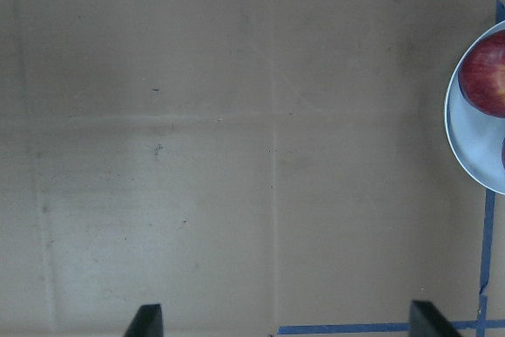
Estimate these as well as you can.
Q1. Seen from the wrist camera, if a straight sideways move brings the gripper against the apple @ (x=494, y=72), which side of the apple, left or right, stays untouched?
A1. Right.

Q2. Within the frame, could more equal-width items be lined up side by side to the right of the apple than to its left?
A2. No.

